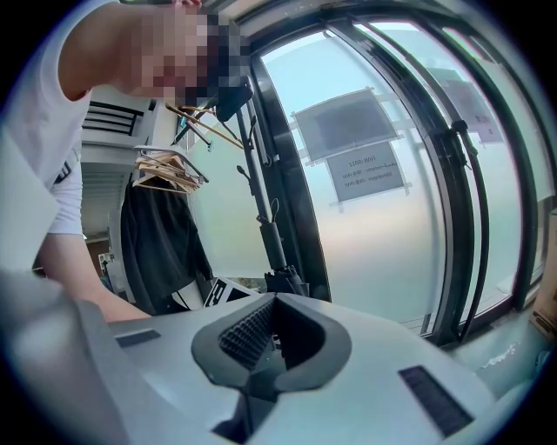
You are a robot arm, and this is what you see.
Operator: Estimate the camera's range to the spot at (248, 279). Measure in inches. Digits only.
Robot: 33.5
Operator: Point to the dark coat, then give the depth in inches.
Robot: (161, 253), 21.0 inches
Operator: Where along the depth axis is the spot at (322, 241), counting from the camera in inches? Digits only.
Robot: 23.1
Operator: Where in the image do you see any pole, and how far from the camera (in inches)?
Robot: (255, 164), 13.7 inches
